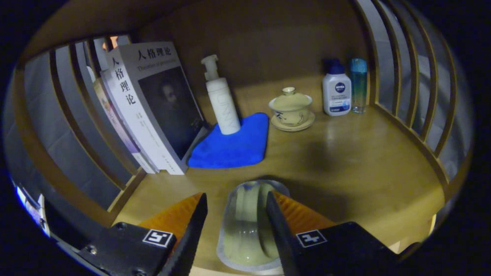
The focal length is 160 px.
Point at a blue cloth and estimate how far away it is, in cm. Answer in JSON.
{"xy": [230, 151], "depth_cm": 25.8}
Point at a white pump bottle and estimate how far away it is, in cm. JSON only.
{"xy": [223, 108], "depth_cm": 30.5}
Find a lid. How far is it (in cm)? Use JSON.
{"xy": [292, 101], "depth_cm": 26.6}
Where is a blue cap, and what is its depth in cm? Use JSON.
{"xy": [358, 63], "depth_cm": 21.6}
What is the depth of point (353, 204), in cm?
12.8
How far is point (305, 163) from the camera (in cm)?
21.5
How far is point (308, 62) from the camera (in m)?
0.275
